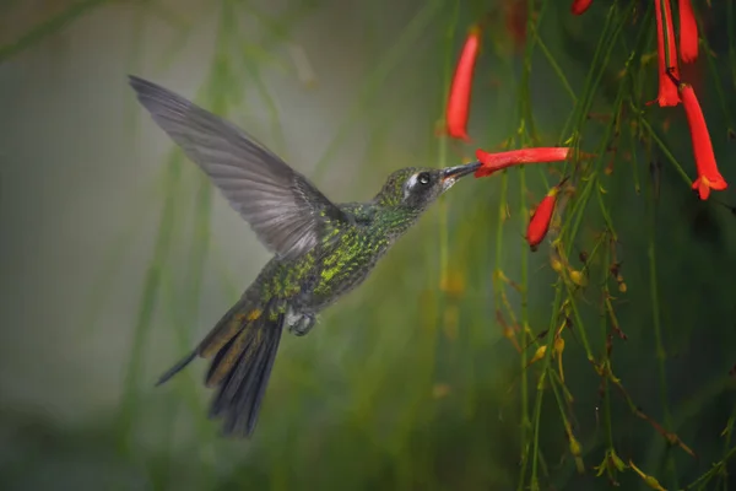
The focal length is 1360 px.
- Work out how long the red tubular flower at (x=463, y=87) is. Reply in plain English.
- Physically, the red tubular flower at (x=463, y=87) is about 2.7 centimeters in length.
- what depth is the red tubular flower at (x=463, y=87) at
Reply in plain English.
- The distance between the camera and the red tubular flower at (x=463, y=87) comes out to 32.8 centimeters.
- how wide the red tubular flower at (x=463, y=87) is? Reply in plain English.
- The red tubular flower at (x=463, y=87) has a width of 0.5 centimeters.
